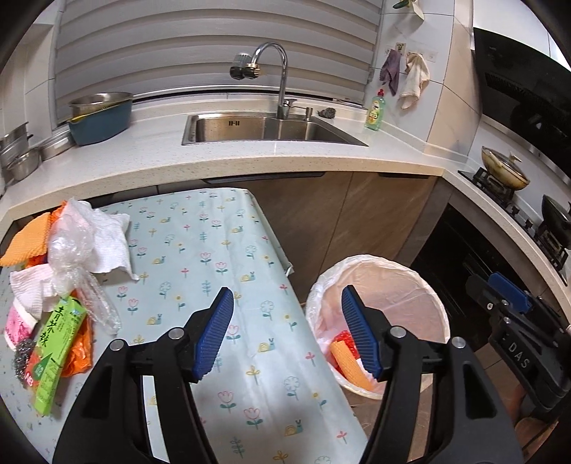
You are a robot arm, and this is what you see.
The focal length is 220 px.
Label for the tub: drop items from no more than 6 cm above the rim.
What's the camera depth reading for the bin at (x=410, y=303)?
roughly 36.0 cm
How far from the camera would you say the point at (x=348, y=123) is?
roughly 96.4 cm
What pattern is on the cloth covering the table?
The cloth has a pattern of small flowers.
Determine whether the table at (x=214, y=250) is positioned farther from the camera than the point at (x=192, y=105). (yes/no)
no
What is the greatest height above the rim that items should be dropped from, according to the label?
Items should be dropped from no more than 6 cm above the rim.
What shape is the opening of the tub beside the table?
The tub has a round opening.
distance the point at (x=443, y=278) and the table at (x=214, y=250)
roughly 99.6 cm
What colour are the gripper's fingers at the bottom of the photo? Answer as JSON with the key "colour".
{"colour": "black"}
